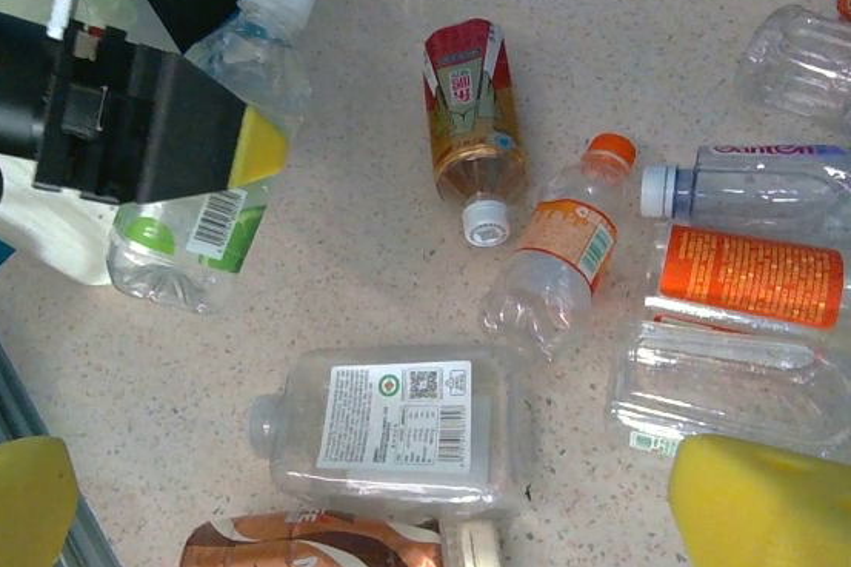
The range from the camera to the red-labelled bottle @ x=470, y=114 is 41.2 cm.
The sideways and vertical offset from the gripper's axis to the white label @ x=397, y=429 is 1.8 cm to the right and 16.1 cm down.
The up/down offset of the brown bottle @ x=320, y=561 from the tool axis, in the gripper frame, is 19.7 cm down.
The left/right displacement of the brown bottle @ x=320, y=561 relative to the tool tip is 2.1 cm to the left.
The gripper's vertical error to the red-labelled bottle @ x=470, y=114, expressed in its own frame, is 3.2 cm down.
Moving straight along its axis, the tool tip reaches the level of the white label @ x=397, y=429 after 17.7 cm.
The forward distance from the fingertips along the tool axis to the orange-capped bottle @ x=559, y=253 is 23.2 cm.
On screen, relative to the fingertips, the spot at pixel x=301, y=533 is lower.
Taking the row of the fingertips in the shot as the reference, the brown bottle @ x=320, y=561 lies below it.
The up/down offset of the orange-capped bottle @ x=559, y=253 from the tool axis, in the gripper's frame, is 8.3 cm down.
